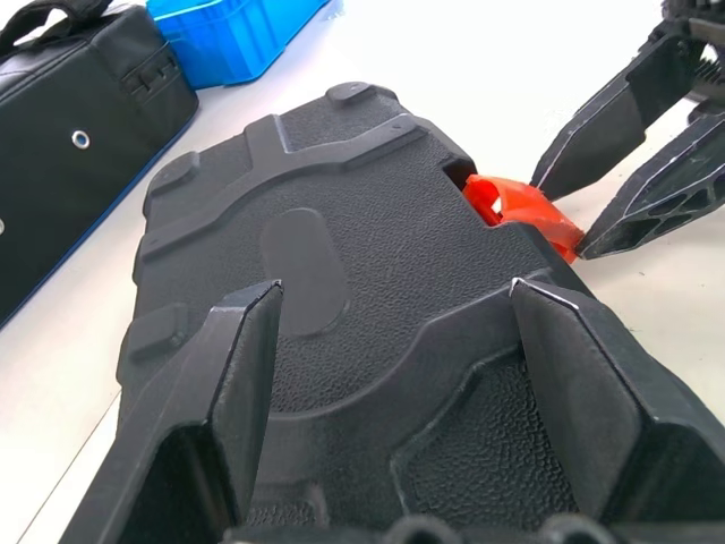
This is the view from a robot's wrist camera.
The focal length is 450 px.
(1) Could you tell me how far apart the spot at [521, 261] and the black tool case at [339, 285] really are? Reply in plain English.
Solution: In the real scene, the spot at [521, 261] and the black tool case at [339, 285] are separated by 0.052m, point to point.
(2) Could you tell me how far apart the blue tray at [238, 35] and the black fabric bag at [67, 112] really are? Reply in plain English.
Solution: In the real scene, the blue tray at [238, 35] and the black fabric bag at [67, 112] are separated by 0.189m, point to point.
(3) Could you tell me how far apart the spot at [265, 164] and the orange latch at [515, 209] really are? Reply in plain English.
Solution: In the real scene, the spot at [265, 164] and the orange latch at [515, 209] are separated by 0.104m, point to point.
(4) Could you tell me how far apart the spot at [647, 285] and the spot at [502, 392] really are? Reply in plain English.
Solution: In the real scene, the spot at [647, 285] and the spot at [502, 392] are separated by 0.093m, point to point.
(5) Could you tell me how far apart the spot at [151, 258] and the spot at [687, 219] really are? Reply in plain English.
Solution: In the real scene, the spot at [151, 258] and the spot at [687, 219] are separated by 0.196m, point to point.
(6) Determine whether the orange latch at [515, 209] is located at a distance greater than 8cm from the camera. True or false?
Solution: True
